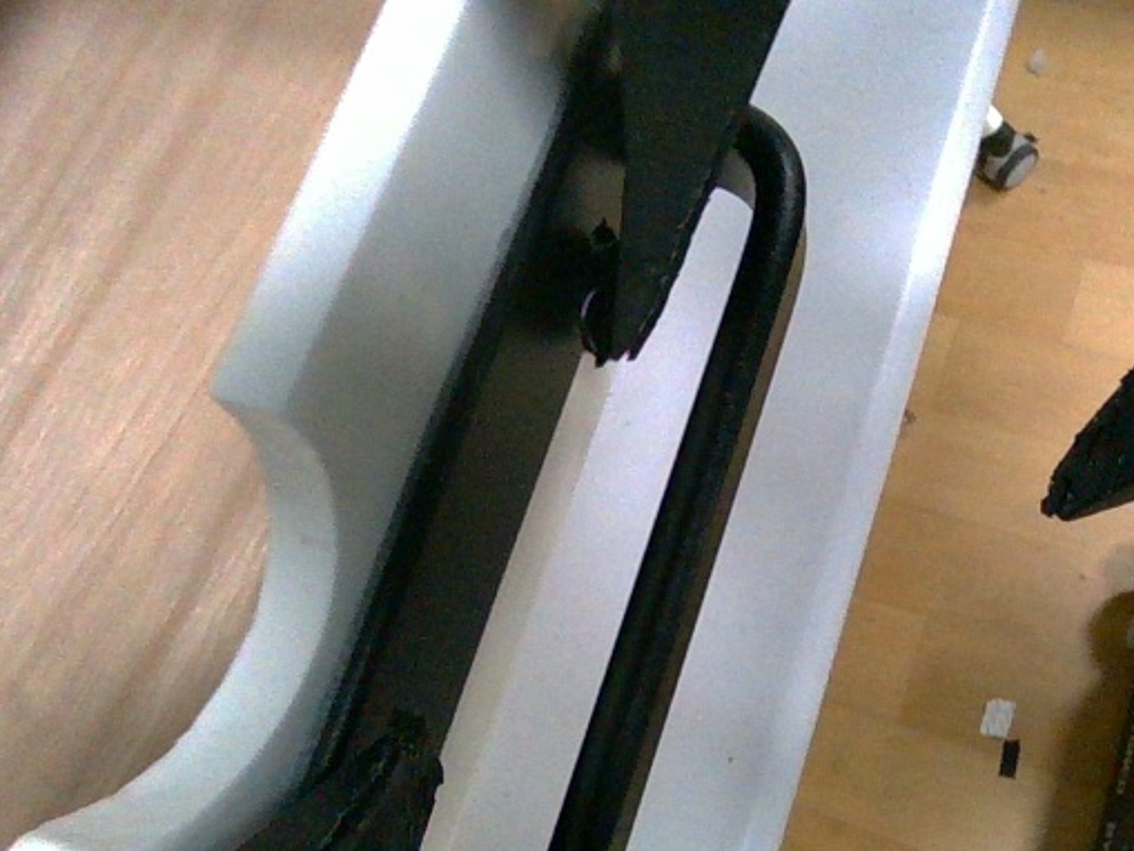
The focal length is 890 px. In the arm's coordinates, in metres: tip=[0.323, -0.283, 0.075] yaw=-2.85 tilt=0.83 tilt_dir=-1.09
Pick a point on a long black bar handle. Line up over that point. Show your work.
Long black bar handle: pixel (649, 649)
Spot straight below the gripper: (853, 803)
Error right in the image ≈ -0.015 m
Error up in the image ≈ 0.010 m
Image right, in the arm's axes = (cos(yaw), sin(yaw)) = (cos(-2.85), sin(-2.85)) = (-0.958, -0.287)
Image up, in the arm's axes = (-sin(yaw), cos(yaw)) = (0.287, -0.958)
Move = error right × image right + error up × image up = -0.015 × (-0.958, -0.287) + 0.010 × (0.287, -0.958) = (0.017, -0.005) m
New position = tip + move = (0.323, -0.283) + (0.017, -0.005) = (0.340, -0.288) m
Distance to move = √(0.017² + (-0.005)²) = 0.018 m
Lined up to begin with (within 0.02 m)? 0.018 < 0.02, so yes
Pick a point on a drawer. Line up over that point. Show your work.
Drawer: pixel (771, 558)
Spot straight below the gripper: (853, 803)
Error right in the image ≈ -0.015 m
Error up in the image ≈ 0.067 m
Image right, in the arm's axes = (cos(yaw), sin(yaw)) = (cos(-2.85), sin(-2.85)) = (-0.958, -0.287)
Image up, in the arm's axes = (-sin(yaw), cos(yaw)) = (0.287, -0.958)
Move = error right × image right + error up × image up = -0.015 × (-0.958, -0.287) + 0.067 × (0.287, -0.958) = (0.034, -0.060) m
New position = tip + move = (0.323, -0.283) + (0.034, -0.060) = (0.357, -0.343) m
Distance to move = √(0.034² + (-0.060)²) = 0.069 m
Lined up to begin with (within 0.02 m)? 0.069 ≥ 0.02, so no
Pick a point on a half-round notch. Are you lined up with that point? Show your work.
Half-round notch: pixel (295, 535)
Spot straight below the gripper: (853, 803)
Error right in the image ≈ -0.046 m
Error up in the image ≈ 0.018 m
Image right, in the arm's axes = (cos(yaw), sin(yaw)) = (cos(-2.85), sin(-2.85)) = (-0.958, -0.287)
Image up, in the arm's axes = (-sin(yaw), cos(yaw)) = (0.287, -0.958)
Move = error right × image right + error up × image up = -0.046 × (-0.958, -0.287) + 0.018 × (0.287, -0.958) = (0.049, -0.004) m
New position = tip + move = (0.323, -0.283) + (0.049, -0.004) = (0.372, -0.287) m
Distance to move = √(0.049² + (-0.004)²) = 0.049 m
Lined up (within 0.02 m)? 0.049 ≥ 0.02, so no
